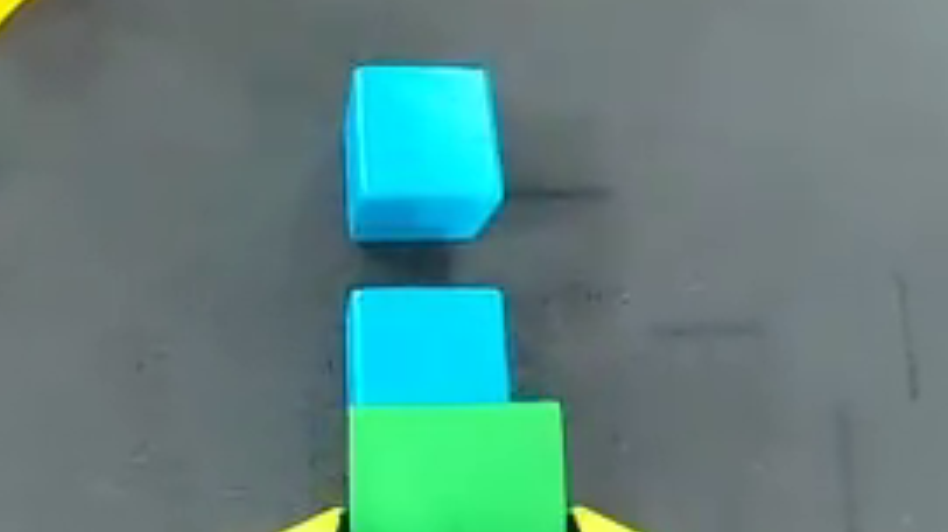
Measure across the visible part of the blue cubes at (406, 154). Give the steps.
True span ≈ 3.2 cm
Edge pixels: (344, 154), (501, 154)
Span in the image = 501 - 344 = 157 px
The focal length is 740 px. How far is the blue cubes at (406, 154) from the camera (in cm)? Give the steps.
Depth = focal length * true span / span in the image = 740 * 3.2 / 157 = 15.1 cm
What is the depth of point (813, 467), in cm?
18.1
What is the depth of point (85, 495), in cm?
14.1
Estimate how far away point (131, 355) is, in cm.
15.2
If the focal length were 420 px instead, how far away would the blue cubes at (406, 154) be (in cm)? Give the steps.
Depth = focal length * true span / span in the image = 420 * 3.2 / 157 = 8.6 cm
